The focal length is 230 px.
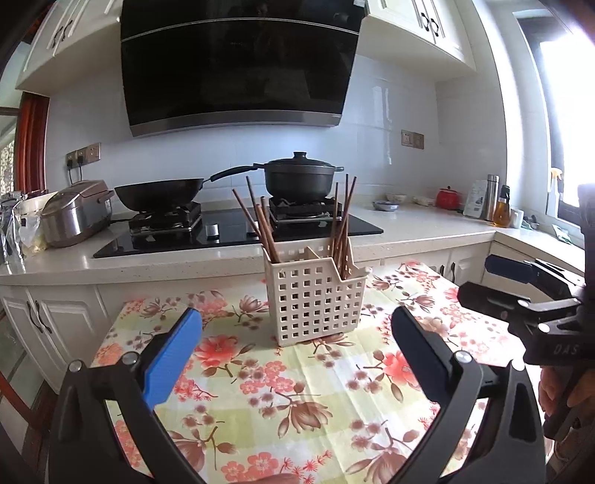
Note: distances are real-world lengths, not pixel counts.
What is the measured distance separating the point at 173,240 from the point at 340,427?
0.558 meters

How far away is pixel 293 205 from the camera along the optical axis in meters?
0.687

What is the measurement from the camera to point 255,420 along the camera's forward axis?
0.211 meters

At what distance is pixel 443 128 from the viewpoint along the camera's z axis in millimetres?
1058

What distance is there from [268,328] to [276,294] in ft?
0.386

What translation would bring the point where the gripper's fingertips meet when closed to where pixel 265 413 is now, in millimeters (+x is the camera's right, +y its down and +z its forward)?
(-38, 169, 92)

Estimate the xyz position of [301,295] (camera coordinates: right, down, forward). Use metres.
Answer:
(0.007, 0.069, 0.313)

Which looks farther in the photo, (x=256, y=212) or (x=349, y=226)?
(x=349, y=226)

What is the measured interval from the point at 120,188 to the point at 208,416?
2.016ft

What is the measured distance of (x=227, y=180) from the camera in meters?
0.957

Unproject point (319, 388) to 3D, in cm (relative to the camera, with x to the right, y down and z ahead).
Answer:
(3.0, 18.9, 26.0)

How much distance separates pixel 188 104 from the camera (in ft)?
2.257

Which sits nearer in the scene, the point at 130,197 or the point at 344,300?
the point at 344,300

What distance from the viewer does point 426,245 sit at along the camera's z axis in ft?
1.839

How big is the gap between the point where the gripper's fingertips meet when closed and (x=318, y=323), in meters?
0.230

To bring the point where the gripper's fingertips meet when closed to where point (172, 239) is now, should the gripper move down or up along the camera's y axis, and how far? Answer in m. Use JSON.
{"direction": "up", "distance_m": 0.049}

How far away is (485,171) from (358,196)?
72.8 centimetres

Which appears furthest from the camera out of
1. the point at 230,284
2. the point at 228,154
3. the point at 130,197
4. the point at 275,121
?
the point at 228,154

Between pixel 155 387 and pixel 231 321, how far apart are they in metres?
0.359

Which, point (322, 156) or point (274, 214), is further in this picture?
point (322, 156)

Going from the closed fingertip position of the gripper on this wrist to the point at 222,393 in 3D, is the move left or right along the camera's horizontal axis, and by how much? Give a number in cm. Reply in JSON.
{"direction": "left", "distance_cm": 9.8}

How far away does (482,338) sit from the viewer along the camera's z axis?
0.296m

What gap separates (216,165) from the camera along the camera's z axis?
919 millimetres

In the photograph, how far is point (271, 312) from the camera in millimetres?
360

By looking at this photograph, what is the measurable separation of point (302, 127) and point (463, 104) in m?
0.961

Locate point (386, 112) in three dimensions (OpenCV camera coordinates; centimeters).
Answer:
(48.0, -70.6, 101.3)

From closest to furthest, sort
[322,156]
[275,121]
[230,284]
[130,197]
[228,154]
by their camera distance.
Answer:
[230,284] → [130,197] → [275,121] → [228,154] → [322,156]
